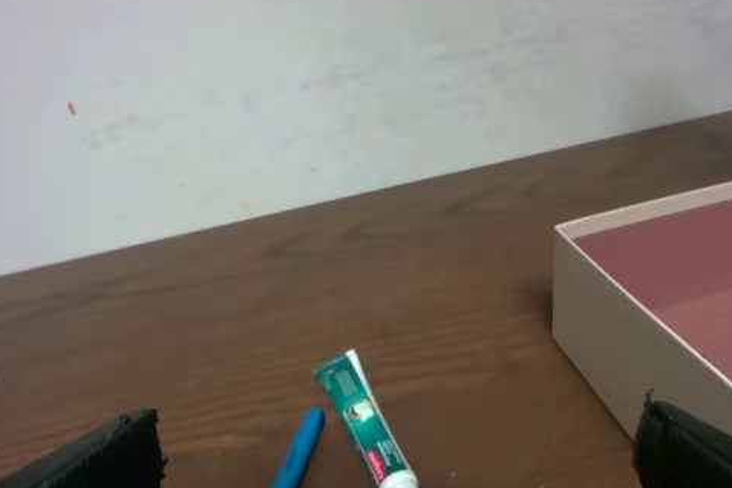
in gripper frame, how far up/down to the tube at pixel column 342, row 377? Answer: The gripper should go 148 mm down.
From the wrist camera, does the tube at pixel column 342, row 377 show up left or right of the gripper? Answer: Pretty sure it's left.
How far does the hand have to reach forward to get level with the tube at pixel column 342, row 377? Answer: I'd say 192 mm.
